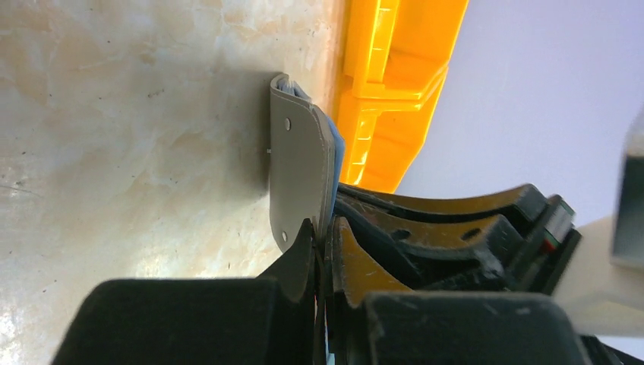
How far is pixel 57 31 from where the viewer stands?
10.9 cm

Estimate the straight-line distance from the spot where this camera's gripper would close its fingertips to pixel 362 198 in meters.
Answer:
0.035

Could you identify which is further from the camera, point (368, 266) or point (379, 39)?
point (379, 39)

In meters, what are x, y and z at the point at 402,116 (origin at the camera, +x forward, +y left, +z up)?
(0.463, -0.105, 0.093)

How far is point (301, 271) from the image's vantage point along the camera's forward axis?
0.086m

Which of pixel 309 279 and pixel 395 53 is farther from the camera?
pixel 395 53

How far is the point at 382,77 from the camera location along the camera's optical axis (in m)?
0.298

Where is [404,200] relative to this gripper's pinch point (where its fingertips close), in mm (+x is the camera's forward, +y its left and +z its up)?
(20, -40, 10)

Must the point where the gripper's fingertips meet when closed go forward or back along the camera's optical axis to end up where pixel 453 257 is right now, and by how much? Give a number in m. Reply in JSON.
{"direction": "back", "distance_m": 0.033}

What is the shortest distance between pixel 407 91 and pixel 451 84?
1.781ft

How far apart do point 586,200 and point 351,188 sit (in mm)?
760

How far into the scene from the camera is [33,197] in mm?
120

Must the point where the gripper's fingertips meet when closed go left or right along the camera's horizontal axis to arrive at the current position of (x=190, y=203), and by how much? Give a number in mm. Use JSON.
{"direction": "left", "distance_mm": 83}

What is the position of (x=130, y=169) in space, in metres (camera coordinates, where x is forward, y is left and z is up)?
(0.153, 0.092, 0.006)

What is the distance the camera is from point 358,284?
0.079m

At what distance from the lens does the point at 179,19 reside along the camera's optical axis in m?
0.147

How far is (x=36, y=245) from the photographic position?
5.02 inches

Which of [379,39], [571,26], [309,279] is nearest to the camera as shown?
[309,279]

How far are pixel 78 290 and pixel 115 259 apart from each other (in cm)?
1.9

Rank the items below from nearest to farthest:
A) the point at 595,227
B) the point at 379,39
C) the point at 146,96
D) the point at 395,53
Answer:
1. the point at 595,227
2. the point at 146,96
3. the point at 379,39
4. the point at 395,53

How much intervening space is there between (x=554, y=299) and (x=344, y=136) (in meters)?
0.252

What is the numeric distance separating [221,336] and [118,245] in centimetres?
16.3

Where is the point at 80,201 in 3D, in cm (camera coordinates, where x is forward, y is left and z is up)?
(13.7, 10.4, -0.8)

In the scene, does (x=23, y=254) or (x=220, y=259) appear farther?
(x=220, y=259)

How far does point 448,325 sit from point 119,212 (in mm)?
167

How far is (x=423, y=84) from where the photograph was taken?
12.74 inches

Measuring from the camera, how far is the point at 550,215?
0.414ft
